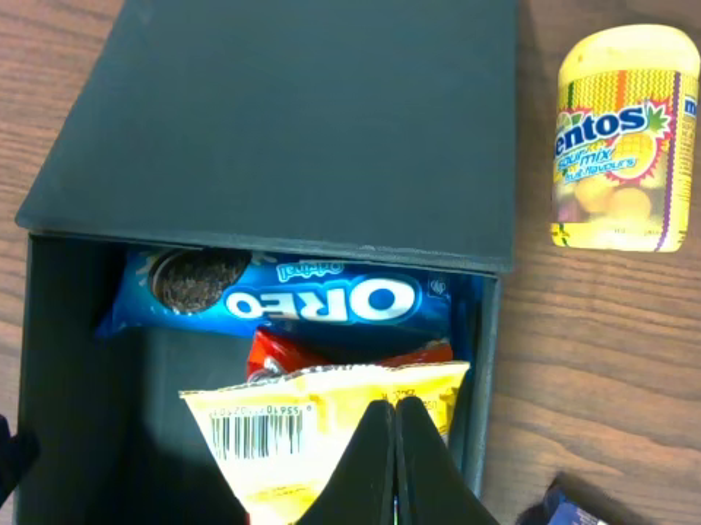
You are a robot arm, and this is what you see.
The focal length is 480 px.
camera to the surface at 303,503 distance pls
around 18.6 centimetres
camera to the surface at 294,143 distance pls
around 20.7 centimetres
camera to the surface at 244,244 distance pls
around 19.2 centimetres
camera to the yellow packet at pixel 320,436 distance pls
around 18.3 centimetres
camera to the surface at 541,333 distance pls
around 24.4 centimetres
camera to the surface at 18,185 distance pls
around 30.0 centimetres
